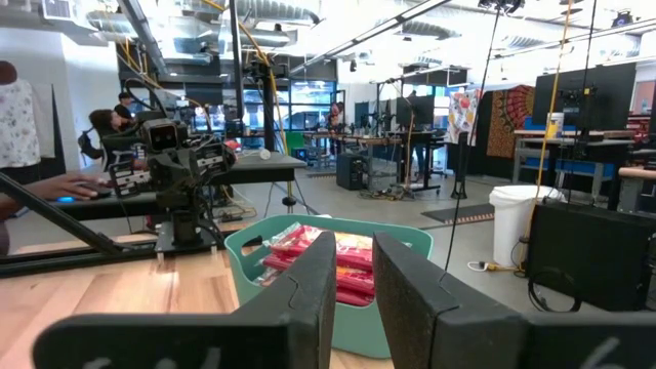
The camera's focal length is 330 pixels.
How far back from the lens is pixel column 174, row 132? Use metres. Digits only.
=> 0.57
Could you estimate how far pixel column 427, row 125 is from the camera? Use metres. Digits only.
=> 4.28
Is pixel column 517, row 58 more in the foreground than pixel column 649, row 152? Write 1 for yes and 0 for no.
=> 0
